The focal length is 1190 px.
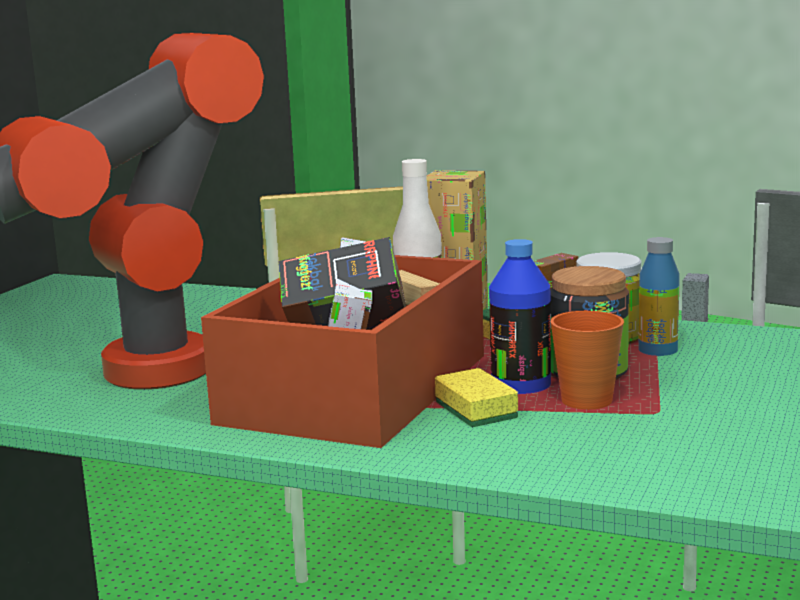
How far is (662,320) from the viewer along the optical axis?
141.5 cm

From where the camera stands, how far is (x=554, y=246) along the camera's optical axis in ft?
16.670

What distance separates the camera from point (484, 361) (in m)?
1.434

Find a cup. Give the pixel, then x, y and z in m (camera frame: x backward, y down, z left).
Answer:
[587, 357], at (-1.245, 0.060, -0.195)

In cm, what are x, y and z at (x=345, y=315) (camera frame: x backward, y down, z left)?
(-123.2, 1.6, 5.6)

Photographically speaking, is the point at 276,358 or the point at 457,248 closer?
the point at 276,358

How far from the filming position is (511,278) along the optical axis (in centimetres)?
129.9

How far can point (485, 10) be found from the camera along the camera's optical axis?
16.398 ft

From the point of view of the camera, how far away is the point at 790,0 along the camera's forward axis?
13.961ft

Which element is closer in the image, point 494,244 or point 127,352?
point 127,352

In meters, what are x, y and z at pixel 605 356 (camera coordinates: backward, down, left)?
(-1.247, 0.059, -0.215)

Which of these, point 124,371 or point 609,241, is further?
point 609,241

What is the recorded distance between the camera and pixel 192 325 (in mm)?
1632

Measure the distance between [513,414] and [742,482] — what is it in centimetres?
25.9

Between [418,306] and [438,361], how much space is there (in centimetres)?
9.2

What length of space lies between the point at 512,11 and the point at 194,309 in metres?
3.516

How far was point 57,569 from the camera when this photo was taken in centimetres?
200.9

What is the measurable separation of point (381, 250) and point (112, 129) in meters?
0.324
